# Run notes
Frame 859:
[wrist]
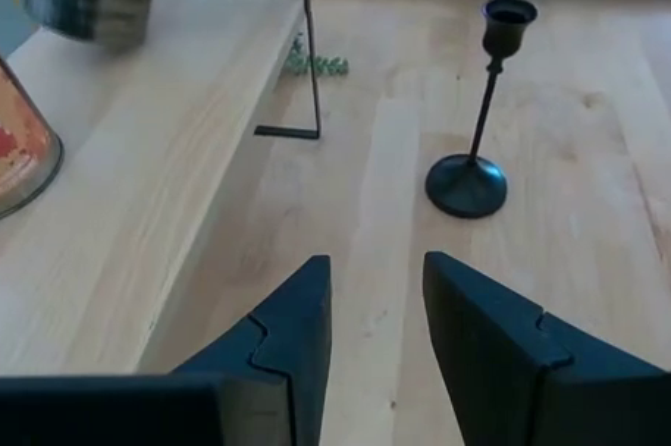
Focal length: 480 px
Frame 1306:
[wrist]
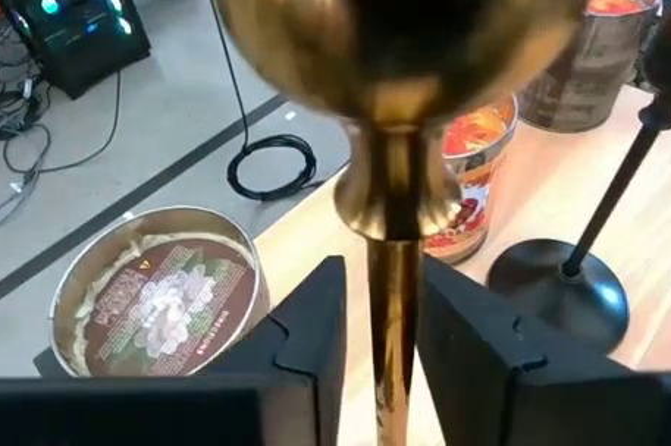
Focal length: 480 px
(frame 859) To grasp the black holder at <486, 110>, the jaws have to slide right.
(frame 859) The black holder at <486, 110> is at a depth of 34.8 centimeters.
